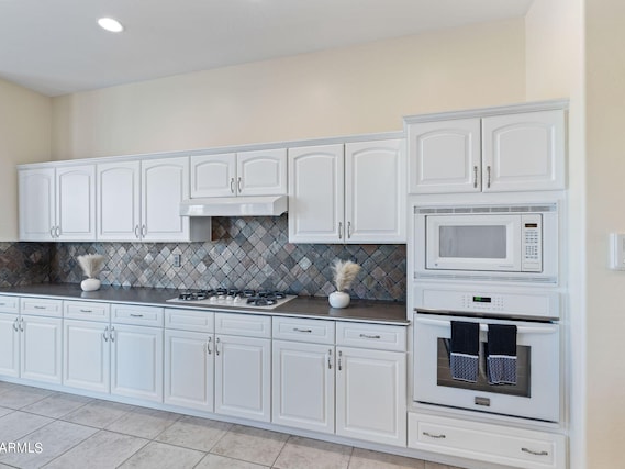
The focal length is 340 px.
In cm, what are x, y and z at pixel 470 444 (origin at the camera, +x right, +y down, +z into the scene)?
(97, 129, 211)

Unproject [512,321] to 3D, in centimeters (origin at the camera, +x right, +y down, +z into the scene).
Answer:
(118, 51, 201)

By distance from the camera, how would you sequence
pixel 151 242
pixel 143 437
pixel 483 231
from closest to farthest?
pixel 483 231
pixel 143 437
pixel 151 242

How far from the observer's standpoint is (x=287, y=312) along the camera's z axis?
250cm

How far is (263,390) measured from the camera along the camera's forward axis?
99.9 inches

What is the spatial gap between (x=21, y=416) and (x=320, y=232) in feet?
9.38

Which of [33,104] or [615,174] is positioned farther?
[33,104]

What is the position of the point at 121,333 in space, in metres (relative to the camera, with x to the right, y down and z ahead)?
(-1.63, 0.84, 2.93)

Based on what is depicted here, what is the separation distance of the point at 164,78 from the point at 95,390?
3.09 m

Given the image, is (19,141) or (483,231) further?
(19,141)

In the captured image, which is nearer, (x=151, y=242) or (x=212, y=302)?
(x=212, y=302)

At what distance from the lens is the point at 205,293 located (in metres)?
3.11

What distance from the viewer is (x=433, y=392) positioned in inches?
85.0

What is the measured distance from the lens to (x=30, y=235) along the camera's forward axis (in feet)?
12.1

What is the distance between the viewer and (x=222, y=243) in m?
3.41

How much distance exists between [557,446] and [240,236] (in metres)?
2.80

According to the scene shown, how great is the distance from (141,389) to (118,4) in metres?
2.96

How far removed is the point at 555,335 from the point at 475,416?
684 millimetres

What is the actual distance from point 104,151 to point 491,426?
438 centimetres

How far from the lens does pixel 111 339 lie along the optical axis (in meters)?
2.97

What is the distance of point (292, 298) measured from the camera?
9.92 ft

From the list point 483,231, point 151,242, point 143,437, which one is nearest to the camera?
point 483,231

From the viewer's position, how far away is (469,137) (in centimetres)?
212
